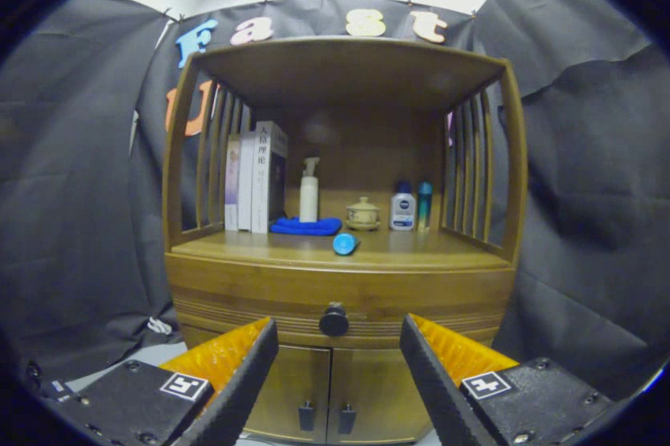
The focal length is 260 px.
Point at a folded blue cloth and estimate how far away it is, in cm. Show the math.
Pixel: (305, 227)
Edges: (270, 226), (341, 226)
Span in pixels = 341 − 270 = 71 px
Physical span ≈ 16.0 cm
Depth = focal length × physical span / span in pixels = 260 × 16.0 / 71 = 58.6 cm
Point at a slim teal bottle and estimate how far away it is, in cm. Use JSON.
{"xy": [424, 205], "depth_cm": 65.3}
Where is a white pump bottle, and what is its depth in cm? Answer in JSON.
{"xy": [310, 191], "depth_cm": 66.0}
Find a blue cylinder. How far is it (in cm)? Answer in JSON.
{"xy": [344, 243], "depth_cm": 40.8}
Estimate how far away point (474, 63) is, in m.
0.331
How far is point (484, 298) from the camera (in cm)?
33.4
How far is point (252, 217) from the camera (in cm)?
54.9
